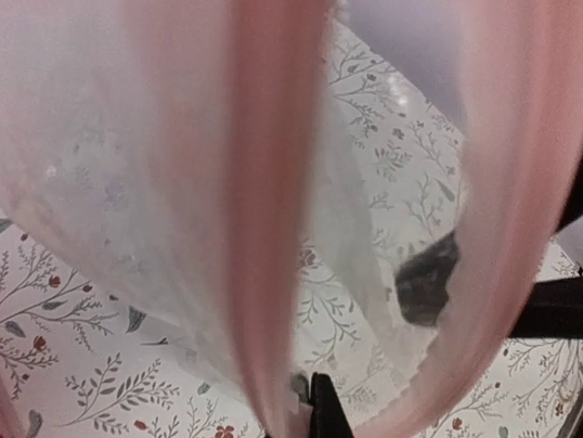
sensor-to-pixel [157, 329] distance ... 26.7 cm
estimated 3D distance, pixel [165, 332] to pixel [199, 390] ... 5.2 cm
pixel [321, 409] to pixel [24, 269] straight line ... 29.9 cm
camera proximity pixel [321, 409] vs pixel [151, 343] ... Pixel [321, 409]
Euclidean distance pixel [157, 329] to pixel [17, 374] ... 12.7 cm
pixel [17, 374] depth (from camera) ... 21.9 cm
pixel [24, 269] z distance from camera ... 25.9 cm
